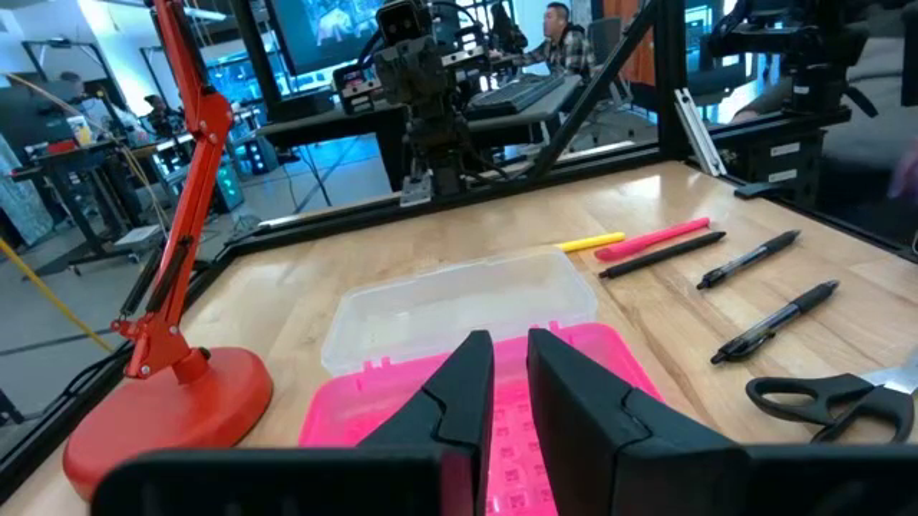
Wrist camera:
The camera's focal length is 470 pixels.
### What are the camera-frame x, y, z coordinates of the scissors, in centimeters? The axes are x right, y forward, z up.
(23.8, 26.2, -7.4)

